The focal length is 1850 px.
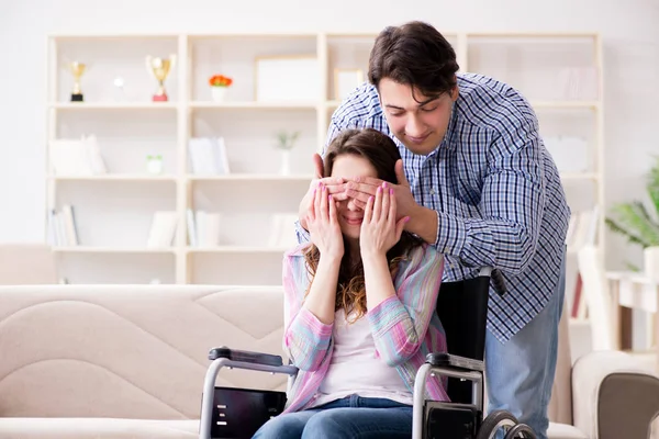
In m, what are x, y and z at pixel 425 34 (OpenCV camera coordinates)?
(0.18, -0.35, 3.50)

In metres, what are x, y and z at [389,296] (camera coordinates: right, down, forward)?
(0.11, 0.14, 3.42)

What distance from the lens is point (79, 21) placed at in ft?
36.7

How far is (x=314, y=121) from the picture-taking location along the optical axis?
1112cm

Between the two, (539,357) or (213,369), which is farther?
(539,357)

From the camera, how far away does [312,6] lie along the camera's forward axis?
11.0m

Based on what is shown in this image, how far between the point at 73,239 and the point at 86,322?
5329mm

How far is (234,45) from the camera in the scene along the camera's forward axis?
11.1 m

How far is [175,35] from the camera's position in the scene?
10.7m

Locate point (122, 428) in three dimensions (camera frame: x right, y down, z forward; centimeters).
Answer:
(-55, 55, 487)

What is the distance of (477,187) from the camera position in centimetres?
388

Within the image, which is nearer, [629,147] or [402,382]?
[402,382]

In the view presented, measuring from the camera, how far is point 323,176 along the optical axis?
371cm

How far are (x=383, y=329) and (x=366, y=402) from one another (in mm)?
137

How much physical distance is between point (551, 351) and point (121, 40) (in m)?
7.19

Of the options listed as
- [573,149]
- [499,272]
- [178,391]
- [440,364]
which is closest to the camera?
[440,364]

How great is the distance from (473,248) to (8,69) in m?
8.08

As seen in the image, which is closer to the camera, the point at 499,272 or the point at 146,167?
the point at 499,272

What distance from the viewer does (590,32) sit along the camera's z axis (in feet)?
34.9

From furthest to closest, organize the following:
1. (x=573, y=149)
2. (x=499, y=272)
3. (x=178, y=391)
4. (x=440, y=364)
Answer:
(x=573, y=149), (x=178, y=391), (x=499, y=272), (x=440, y=364)

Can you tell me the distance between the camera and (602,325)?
7062 mm

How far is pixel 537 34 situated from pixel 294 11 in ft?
4.84

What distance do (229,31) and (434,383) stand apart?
774cm
